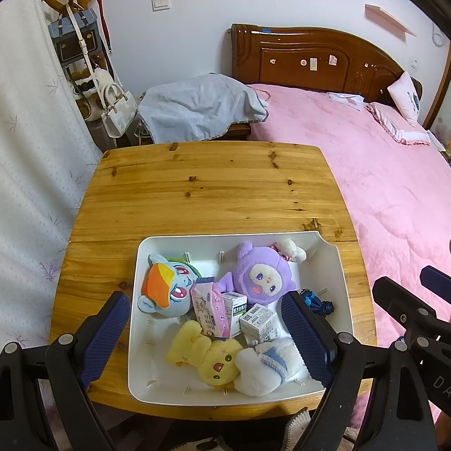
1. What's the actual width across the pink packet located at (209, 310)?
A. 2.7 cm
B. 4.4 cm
B. 4.4 cm
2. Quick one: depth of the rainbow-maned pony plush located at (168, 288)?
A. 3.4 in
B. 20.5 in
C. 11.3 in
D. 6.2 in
C. 11.3 in
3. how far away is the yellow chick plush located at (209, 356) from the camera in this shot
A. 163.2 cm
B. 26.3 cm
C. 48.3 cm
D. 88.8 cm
B. 26.3 cm
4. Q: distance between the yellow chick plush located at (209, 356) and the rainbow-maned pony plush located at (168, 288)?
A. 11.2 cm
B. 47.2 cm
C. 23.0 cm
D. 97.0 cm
A. 11.2 cm
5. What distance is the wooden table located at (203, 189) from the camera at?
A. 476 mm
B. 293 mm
A. 476 mm
